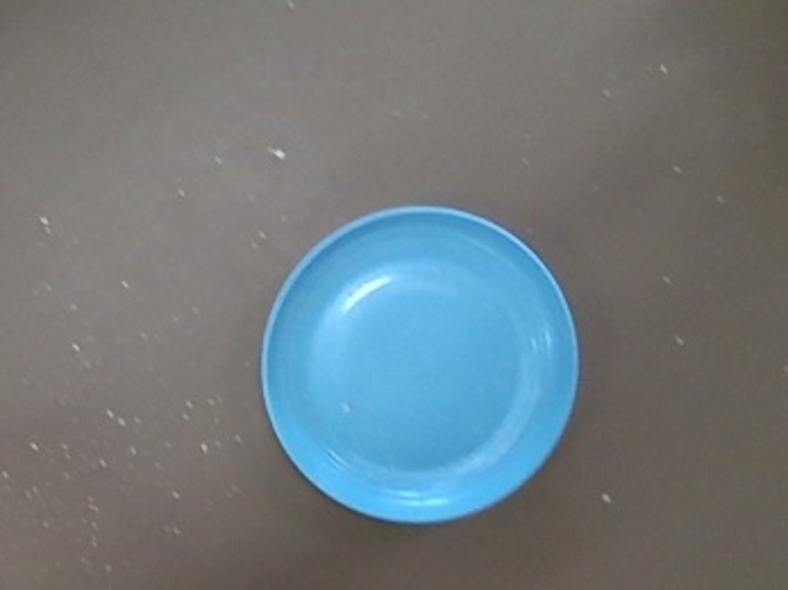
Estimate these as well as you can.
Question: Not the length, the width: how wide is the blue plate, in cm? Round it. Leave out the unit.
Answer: 20

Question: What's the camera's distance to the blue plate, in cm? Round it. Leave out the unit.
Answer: 56

